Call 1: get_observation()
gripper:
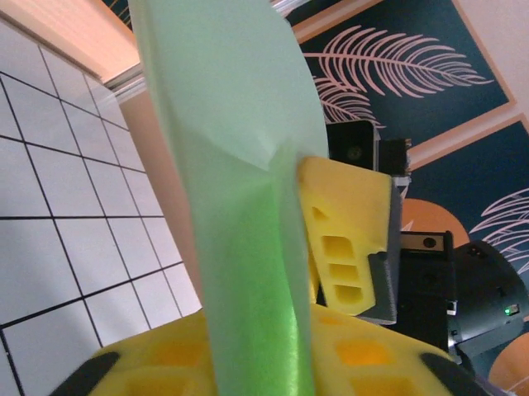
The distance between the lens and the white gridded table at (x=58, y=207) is 15.6 inches.
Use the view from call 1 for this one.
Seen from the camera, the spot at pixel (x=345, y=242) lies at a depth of 4.6 inches.
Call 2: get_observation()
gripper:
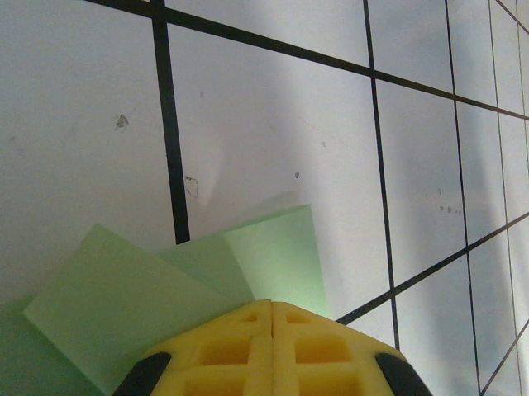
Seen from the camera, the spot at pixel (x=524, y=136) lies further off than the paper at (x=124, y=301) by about 10.5 inches.
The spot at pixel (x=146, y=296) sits 2.8 inches from the camera.
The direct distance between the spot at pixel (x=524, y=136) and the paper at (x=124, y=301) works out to 16.2 inches.
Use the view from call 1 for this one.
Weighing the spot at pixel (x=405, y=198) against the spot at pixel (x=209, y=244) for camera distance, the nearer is the spot at pixel (x=209, y=244).
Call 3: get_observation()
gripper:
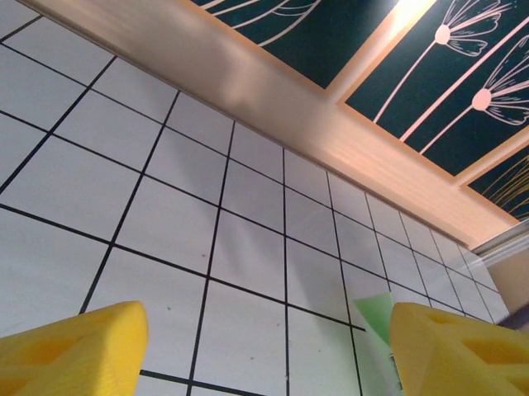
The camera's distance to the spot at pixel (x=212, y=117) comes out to 20.4 inches.
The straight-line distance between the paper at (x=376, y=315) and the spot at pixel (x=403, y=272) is 5.6 inches.
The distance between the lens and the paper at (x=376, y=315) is 17.5 inches.
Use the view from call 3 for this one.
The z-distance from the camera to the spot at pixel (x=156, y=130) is 16.8 inches.
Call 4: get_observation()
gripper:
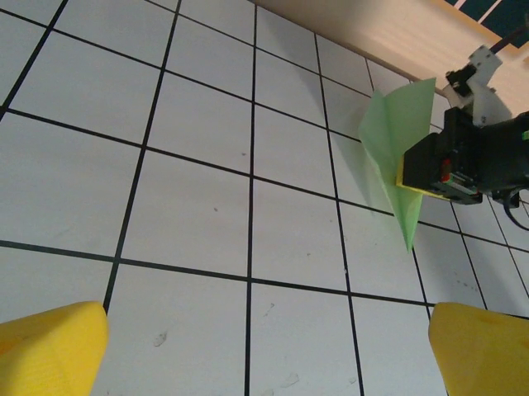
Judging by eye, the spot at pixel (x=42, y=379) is 2.7 inches from the camera.
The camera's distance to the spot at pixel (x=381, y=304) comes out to 12.1 inches.
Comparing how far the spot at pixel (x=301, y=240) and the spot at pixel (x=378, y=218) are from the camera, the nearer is the spot at pixel (x=301, y=240).
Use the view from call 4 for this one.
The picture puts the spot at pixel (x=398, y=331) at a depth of 11.9 inches.
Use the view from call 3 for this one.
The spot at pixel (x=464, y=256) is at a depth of 29.4 inches.
